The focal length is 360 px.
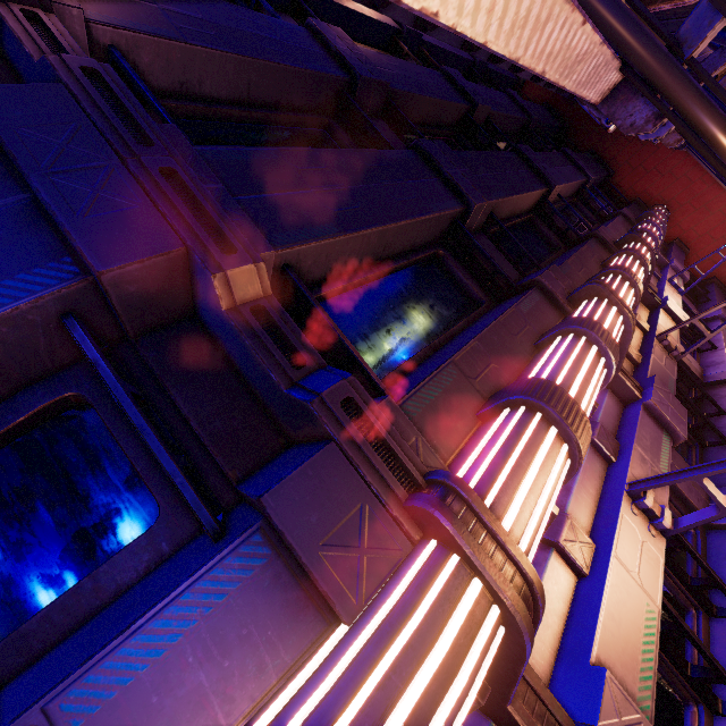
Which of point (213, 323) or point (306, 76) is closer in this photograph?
point (213, 323)

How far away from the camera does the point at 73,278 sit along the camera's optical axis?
6.81 feet

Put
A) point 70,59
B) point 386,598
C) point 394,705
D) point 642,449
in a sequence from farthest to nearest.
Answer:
point 642,449 > point 70,59 > point 386,598 > point 394,705

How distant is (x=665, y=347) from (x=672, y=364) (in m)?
0.46

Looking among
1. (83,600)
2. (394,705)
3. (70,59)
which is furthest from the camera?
(70,59)

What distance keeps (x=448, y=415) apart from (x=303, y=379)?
4.94 feet

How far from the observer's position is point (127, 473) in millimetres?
2475

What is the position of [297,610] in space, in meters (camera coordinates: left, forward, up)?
(0.33, 1.82, -1.24)

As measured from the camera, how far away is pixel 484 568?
6.21ft

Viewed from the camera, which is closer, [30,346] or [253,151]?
[30,346]

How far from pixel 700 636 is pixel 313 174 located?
7079mm

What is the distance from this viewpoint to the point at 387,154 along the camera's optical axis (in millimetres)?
5395

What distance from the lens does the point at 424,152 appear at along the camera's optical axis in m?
6.01

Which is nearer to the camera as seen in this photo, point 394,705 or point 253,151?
point 394,705

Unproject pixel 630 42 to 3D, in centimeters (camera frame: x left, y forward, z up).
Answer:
(-131, 178, 157)

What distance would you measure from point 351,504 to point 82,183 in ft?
8.13

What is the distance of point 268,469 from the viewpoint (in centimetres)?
226

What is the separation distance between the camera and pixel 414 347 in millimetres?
4605

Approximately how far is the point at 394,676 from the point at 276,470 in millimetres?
1120

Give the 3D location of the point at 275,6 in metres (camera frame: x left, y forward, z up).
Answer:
(1.74, 7.18, 7.06)

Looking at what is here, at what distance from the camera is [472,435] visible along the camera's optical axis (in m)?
3.27

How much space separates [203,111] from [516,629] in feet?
20.1

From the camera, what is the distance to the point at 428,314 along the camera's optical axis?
16.8 feet
